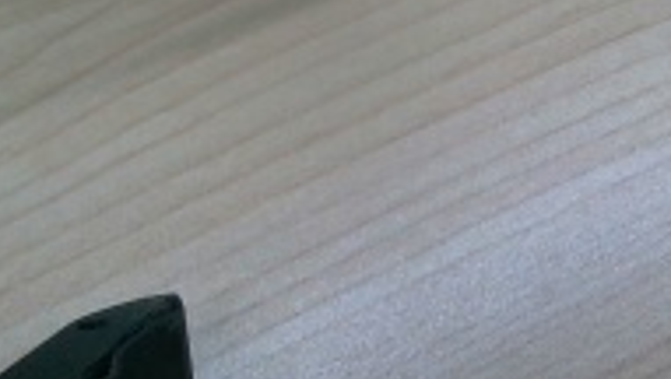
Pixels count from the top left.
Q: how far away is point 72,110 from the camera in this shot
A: 138 millimeters
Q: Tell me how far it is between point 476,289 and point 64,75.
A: 81 millimeters
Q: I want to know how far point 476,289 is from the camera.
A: 107 millimeters
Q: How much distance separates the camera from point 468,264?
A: 110 millimeters
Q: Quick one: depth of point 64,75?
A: 142 millimeters
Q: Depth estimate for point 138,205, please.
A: 125 millimeters
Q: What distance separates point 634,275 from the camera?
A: 104 millimeters
